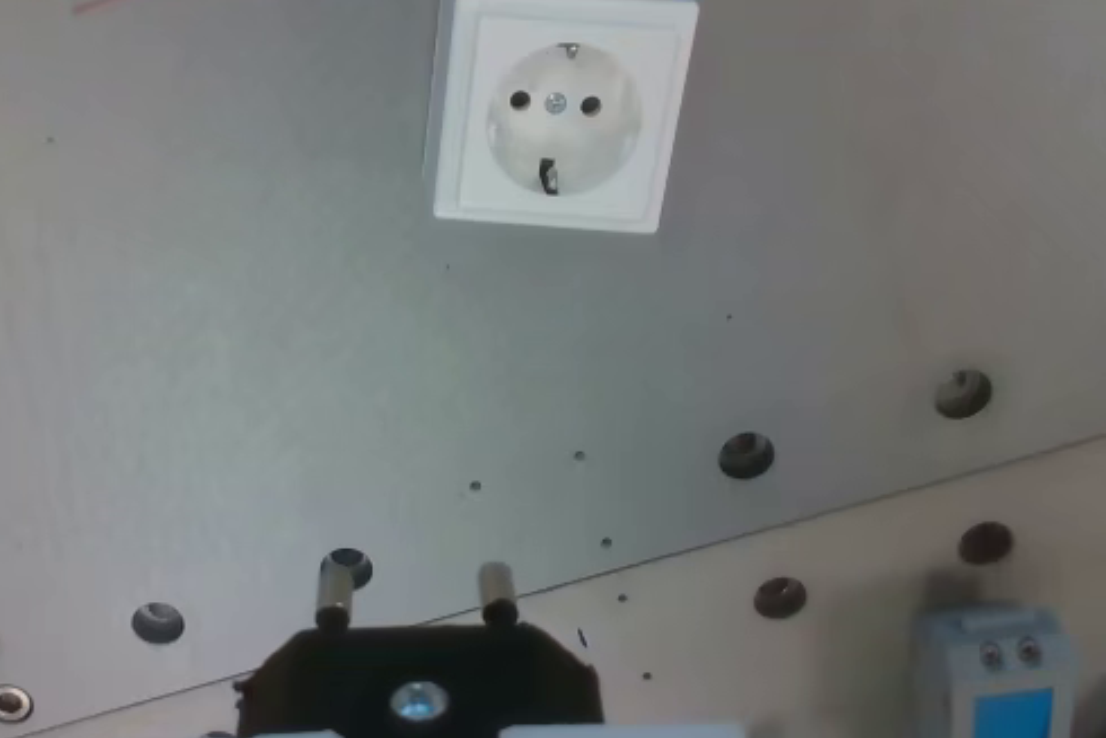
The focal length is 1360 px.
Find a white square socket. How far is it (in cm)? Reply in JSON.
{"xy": [560, 55], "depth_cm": 35.0}
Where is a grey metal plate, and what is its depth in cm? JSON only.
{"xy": [71, 319], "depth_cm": 42.9}
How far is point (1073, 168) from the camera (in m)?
0.408
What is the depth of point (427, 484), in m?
0.457
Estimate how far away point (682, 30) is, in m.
0.335
